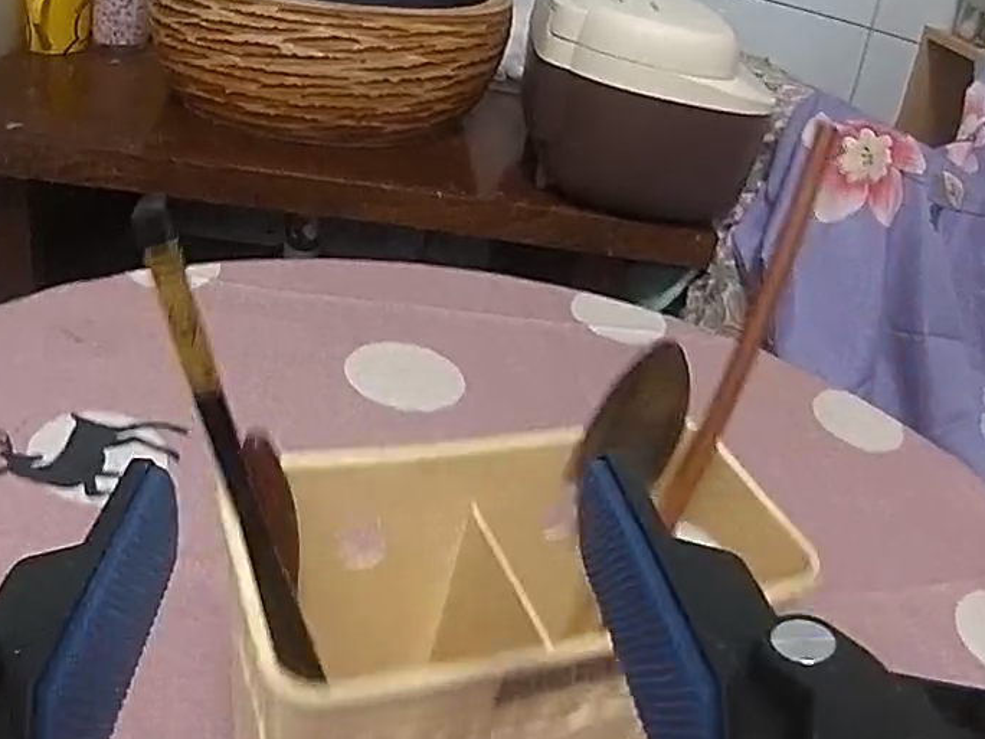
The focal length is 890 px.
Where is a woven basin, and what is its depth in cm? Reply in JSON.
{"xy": [327, 48], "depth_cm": 76.2}
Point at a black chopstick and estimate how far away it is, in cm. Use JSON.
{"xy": [219, 432], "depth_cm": 18.3}
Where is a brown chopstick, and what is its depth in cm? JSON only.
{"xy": [752, 343], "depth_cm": 23.8}
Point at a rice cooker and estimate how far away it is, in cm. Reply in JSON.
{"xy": [651, 105], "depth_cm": 71.5}
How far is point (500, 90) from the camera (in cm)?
107.6
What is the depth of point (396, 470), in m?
0.223
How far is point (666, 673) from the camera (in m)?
0.084
